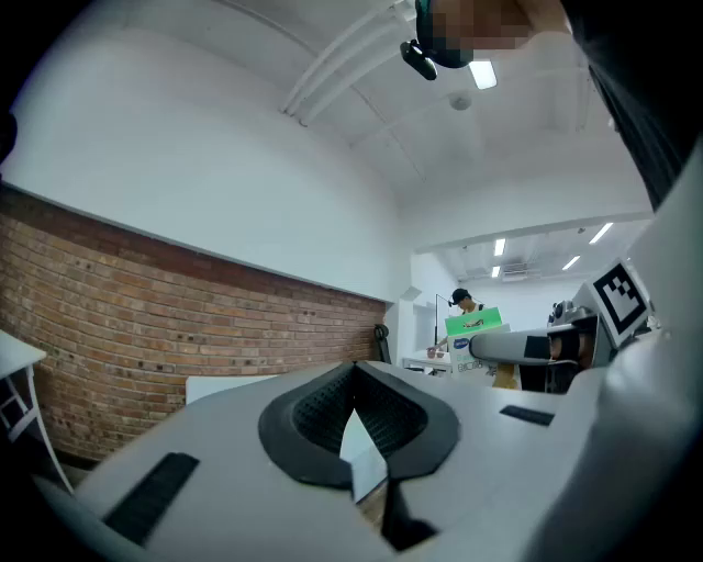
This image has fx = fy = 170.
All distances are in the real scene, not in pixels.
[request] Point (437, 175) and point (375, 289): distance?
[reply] 1.92 m.
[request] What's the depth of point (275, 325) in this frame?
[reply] 1.03 m.
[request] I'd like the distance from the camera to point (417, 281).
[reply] 2.02 m.
